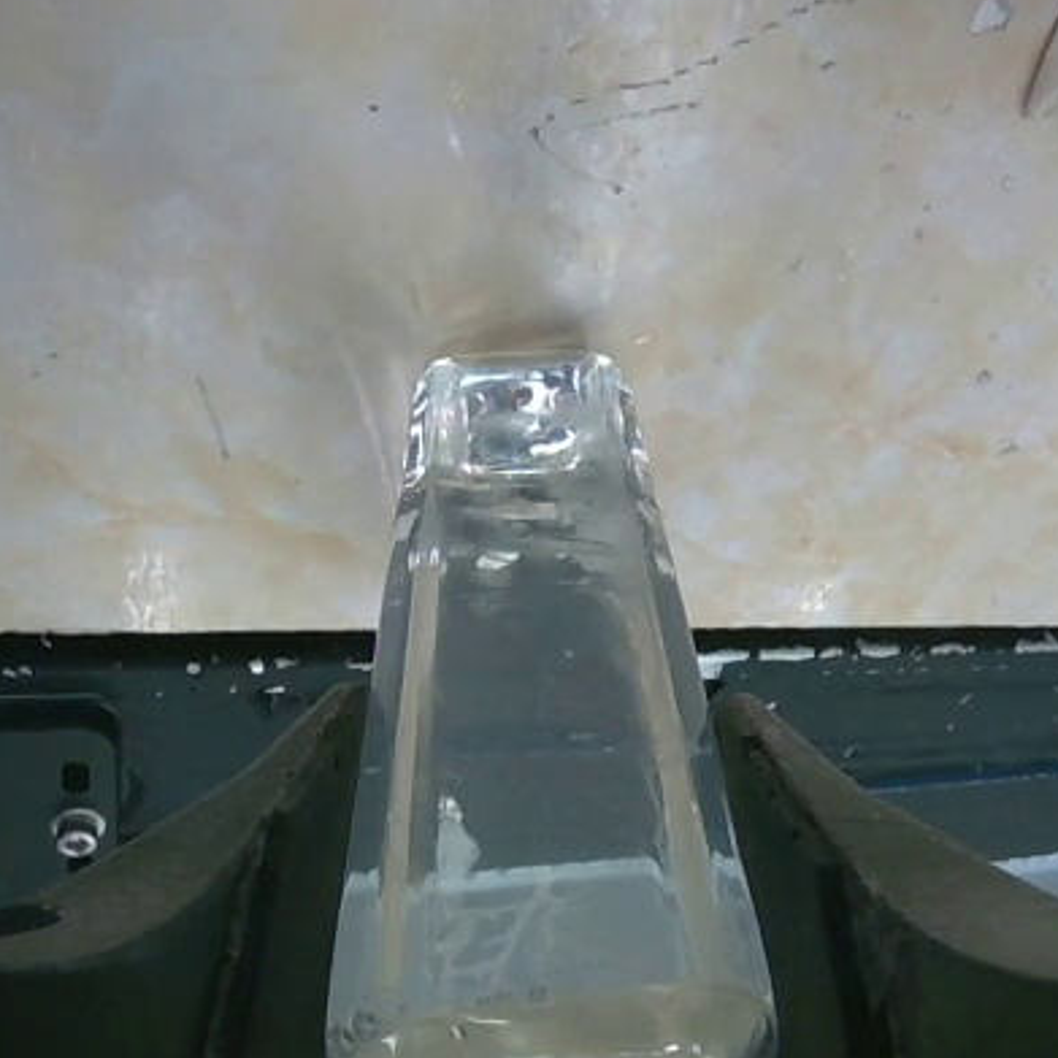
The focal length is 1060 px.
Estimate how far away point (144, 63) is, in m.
0.179
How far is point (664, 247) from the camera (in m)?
0.227
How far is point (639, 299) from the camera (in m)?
0.234
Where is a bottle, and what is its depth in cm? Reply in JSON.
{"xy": [553, 997], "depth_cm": 10.2}
